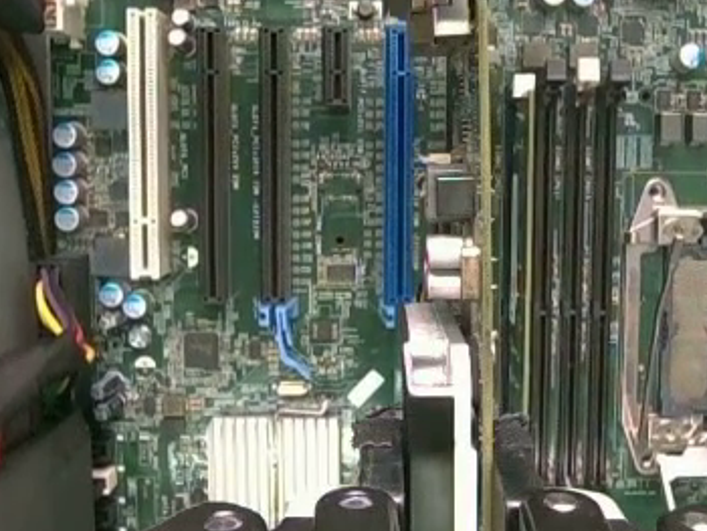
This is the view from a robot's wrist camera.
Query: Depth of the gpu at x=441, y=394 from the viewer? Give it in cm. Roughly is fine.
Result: ~13 cm.
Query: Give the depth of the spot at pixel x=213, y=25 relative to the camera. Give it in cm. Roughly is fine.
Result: ~26 cm.
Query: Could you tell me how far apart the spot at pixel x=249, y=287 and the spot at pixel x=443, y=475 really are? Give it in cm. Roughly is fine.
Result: ~15 cm.
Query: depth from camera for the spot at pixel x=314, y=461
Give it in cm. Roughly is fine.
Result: ~28 cm.
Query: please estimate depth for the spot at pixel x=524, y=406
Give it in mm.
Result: ~273 mm.
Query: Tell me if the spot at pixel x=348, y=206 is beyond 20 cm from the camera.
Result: Yes.
